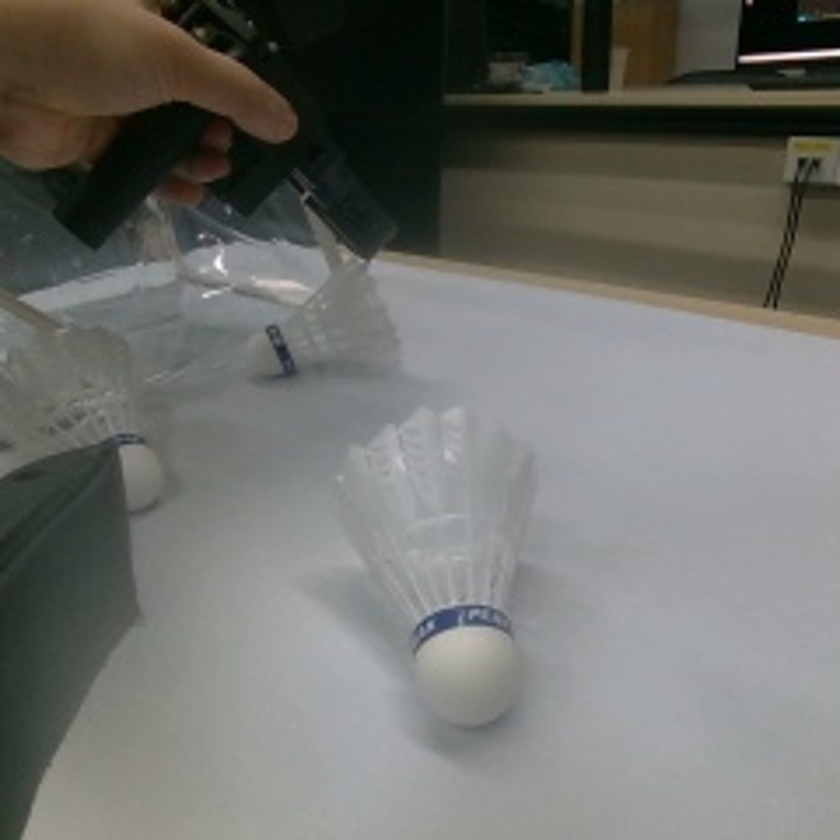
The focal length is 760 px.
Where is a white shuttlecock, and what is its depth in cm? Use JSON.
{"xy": [435, 484], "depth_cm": 20.8}
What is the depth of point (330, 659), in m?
0.210
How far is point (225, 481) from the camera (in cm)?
30.7
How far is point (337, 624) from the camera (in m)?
0.223
